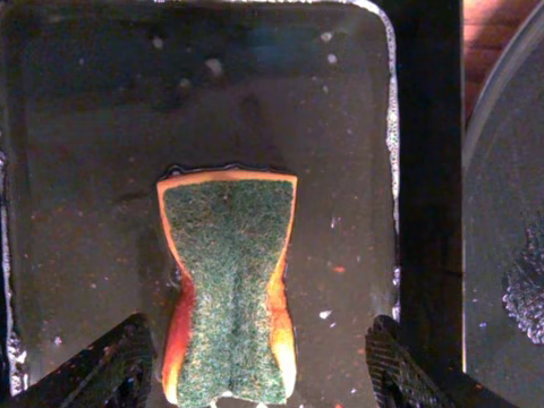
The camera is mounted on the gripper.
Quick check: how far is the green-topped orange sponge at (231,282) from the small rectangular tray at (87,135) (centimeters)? 8.4
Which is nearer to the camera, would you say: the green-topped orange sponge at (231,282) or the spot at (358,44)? green-topped orange sponge at (231,282)
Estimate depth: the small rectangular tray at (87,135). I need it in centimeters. 14.8
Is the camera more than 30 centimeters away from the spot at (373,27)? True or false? False
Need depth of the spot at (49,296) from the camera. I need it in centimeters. 14.8
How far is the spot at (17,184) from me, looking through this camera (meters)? 0.143
